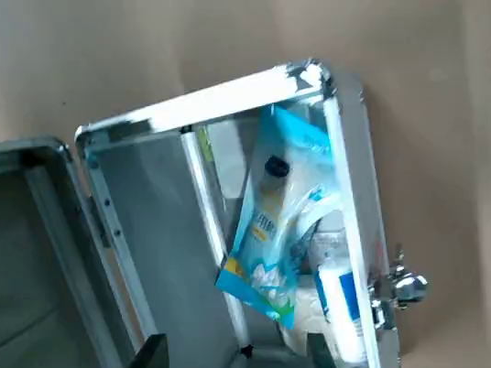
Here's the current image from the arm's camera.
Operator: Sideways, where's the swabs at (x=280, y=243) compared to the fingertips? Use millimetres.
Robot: right by 26 mm
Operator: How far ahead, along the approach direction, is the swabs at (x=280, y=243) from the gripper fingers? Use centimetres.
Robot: 13.9 cm
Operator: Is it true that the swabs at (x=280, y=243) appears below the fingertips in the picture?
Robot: no
